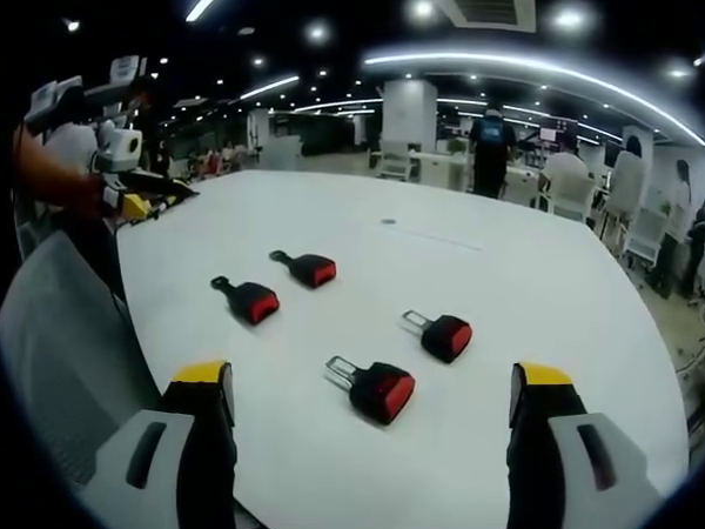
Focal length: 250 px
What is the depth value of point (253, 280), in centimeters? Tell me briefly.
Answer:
The distance from the camera to point (253, 280) is 40.7 cm.
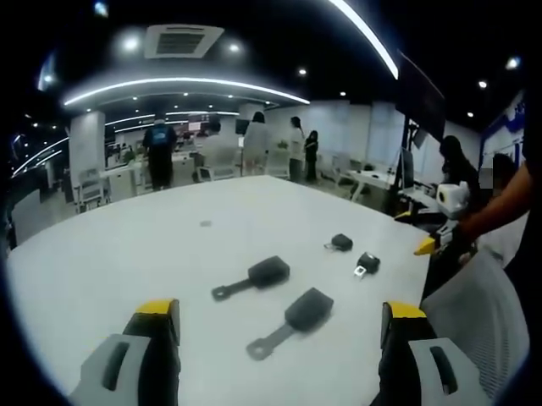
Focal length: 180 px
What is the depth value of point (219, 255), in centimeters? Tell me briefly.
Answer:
The distance from the camera to point (219, 255) is 39.7 cm.
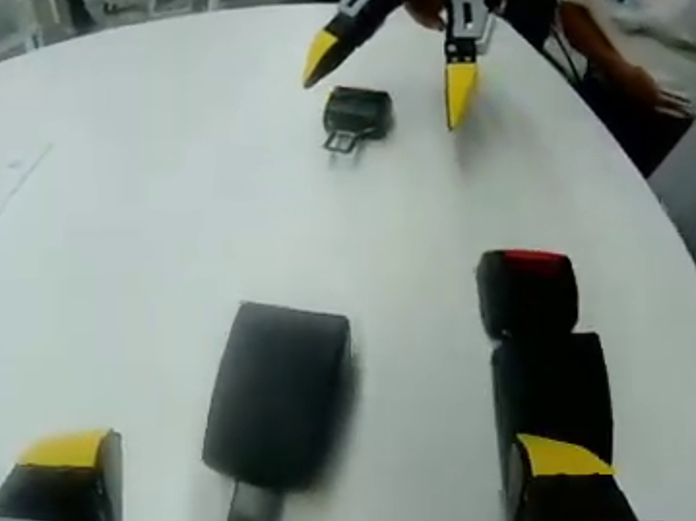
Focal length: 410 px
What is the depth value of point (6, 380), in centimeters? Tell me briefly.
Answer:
The distance from the camera to point (6, 380) is 16.5 cm.
